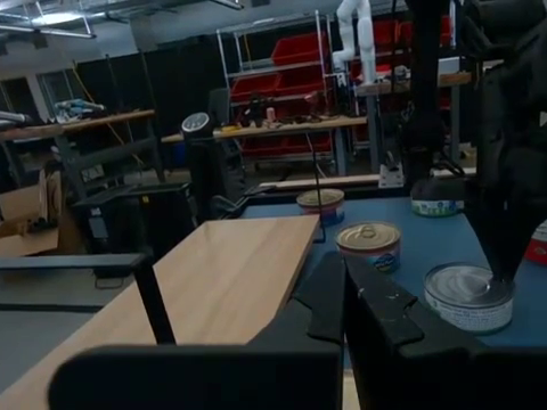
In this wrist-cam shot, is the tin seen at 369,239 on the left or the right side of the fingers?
right
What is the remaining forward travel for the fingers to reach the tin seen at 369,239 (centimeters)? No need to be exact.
33
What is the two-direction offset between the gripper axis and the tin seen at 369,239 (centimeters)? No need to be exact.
6 right, 14 down
